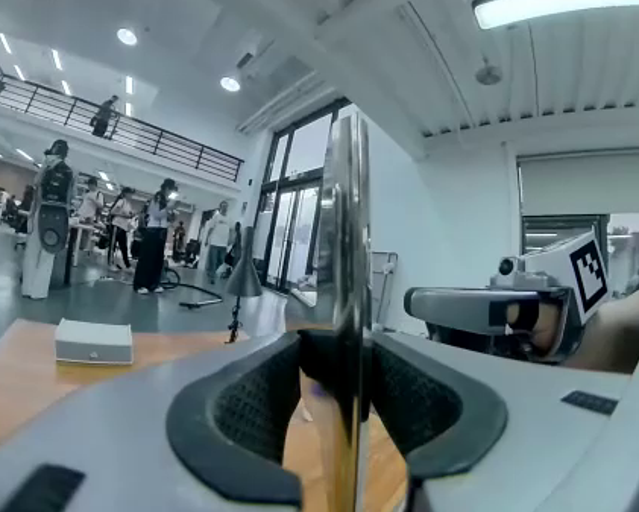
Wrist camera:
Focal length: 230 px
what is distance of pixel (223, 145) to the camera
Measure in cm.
525

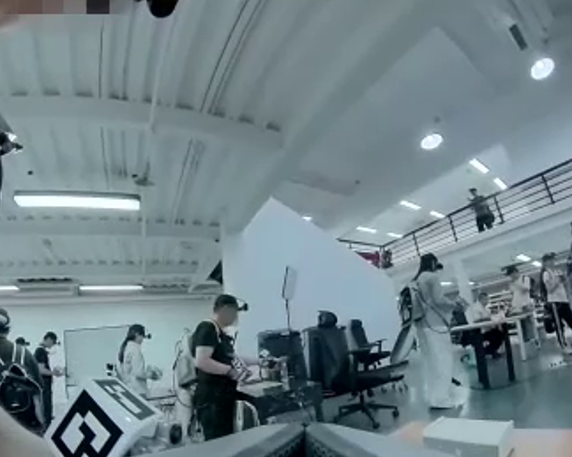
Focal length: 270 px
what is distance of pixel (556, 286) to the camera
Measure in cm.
248

